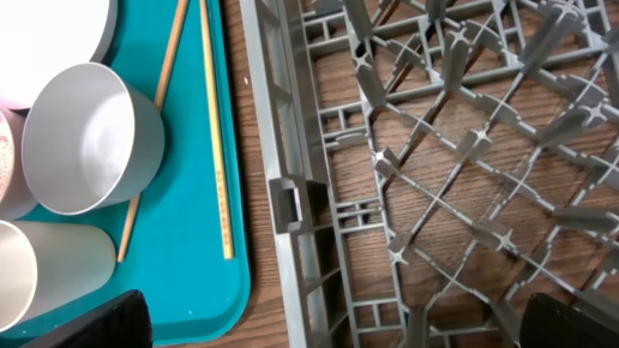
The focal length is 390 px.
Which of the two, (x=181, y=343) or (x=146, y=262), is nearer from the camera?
(x=181, y=343)

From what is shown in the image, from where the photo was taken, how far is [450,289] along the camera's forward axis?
267 mm

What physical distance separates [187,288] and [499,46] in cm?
30.4

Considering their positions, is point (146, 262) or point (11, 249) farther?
point (146, 262)

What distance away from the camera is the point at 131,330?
90 mm

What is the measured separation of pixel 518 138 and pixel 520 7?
93 millimetres

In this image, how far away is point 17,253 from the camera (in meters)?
0.286

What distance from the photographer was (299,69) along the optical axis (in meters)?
0.277

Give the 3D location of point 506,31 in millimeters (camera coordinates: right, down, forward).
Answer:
(136, -98, 258)

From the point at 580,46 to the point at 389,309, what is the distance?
22.4 cm

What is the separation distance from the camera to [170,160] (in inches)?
13.57

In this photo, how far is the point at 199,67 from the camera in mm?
343

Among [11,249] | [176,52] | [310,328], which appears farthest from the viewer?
[176,52]

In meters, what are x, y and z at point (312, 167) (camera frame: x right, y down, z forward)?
(0.002, -0.004, 0.260)

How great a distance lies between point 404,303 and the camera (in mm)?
271

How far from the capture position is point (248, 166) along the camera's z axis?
1.070 feet

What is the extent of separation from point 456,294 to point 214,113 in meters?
0.235

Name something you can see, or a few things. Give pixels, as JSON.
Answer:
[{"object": "grey dish rack", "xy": [494, 136]}]
